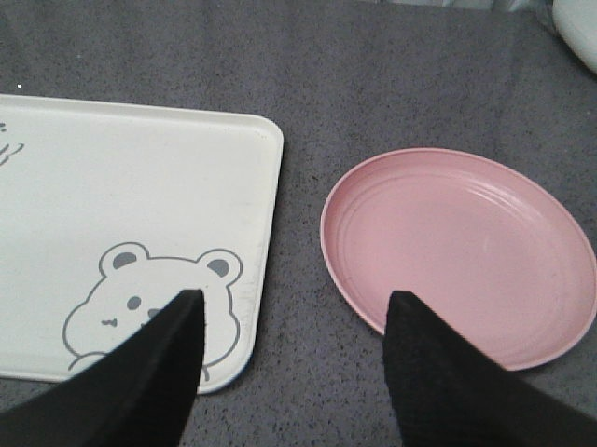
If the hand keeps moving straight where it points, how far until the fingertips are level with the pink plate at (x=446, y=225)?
24.3 cm
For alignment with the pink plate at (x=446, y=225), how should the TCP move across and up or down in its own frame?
right: 12.3 cm, down: 7.6 cm
